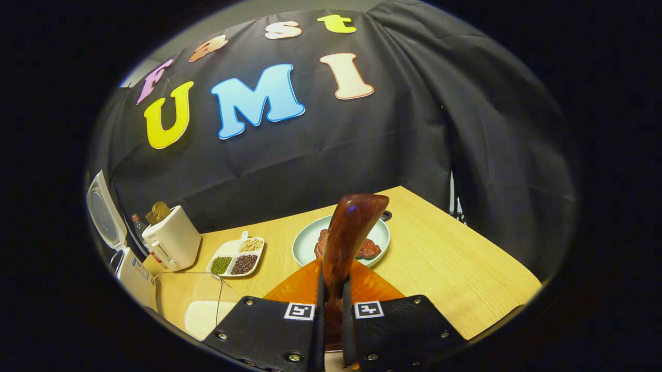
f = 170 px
Looking through the camera, the surface at (225, 182) is about 530 mm away.
The surface at (321, 129) has a depth from the camera of 557 mm.
The depth of the surface at (243, 249) is 339 mm.
The distance from the surface at (225, 182) to the surface at (465, 163) is 909 mm.
